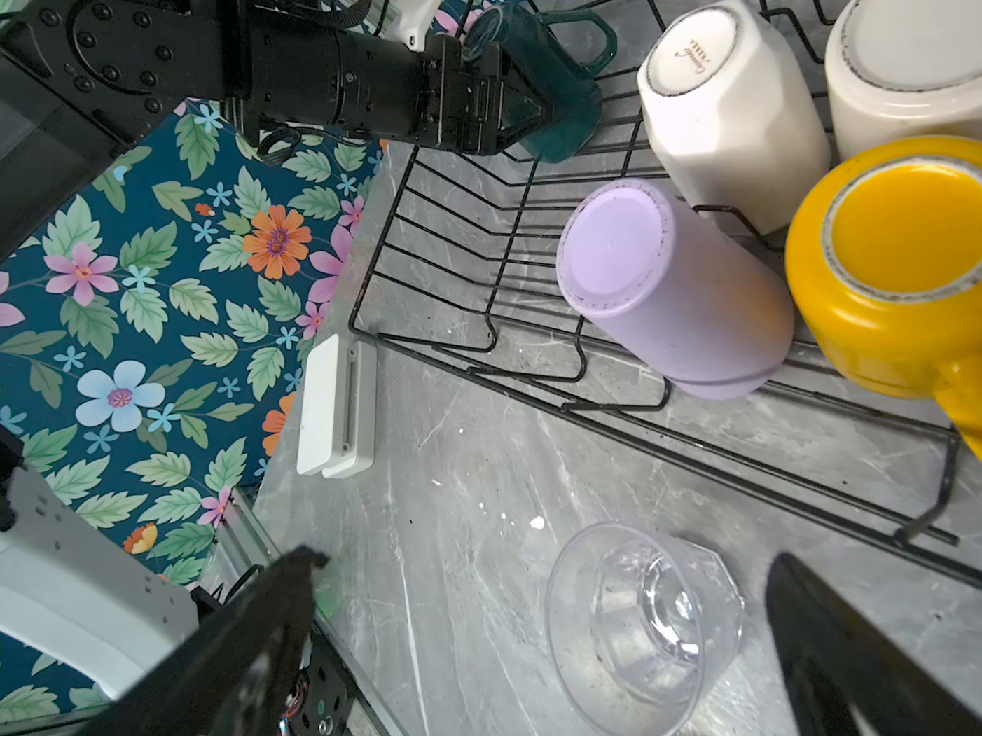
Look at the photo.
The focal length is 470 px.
**Question:** For a person standing where the camera is and facing the same way, which hand, right or left, is nearer to the yellow mug at (928, 230)?
**Answer:** Right.

**Question:** If you stuck a marker halfway between the yellow mug at (928, 230) and the lilac tumbler at (662, 280), which side of the marker would the yellow mug at (928, 230) be on, right or left?
**Answer:** Right.

**Question:** Relative to the lilac tumbler at (662, 280), is a rightward gripper move in the camera view a move away from or toward it?
**Answer:** Toward.

**Question:** A laser rangefinder at the camera fires one pulse that strikes both the dark green mug at (508, 26) and the lilac tumbler at (662, 280). Does the reflection off the dark green mug at (508, 26) come back later?
**Answer:** Yes.

**Question:** Measuring horizontal pixel position from the image's left edge, is the plain white mug at (951, 40) nearer to that edge than the dark green mug at (508, 26)?
**Answer:** No.

